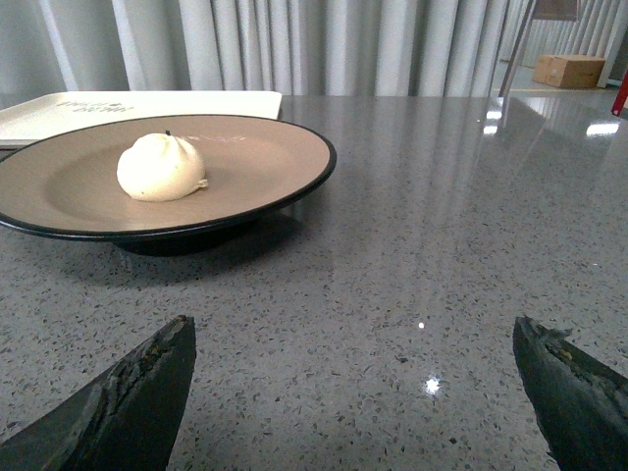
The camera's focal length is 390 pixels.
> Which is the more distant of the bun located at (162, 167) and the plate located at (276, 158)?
The plate is the farther one.
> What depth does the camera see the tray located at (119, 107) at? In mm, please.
Roughly 591 millimeters.
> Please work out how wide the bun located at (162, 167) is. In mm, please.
Just about 55 millimeters.
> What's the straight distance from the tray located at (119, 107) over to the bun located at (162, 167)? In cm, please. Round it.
My estimate is 43 centimeters.
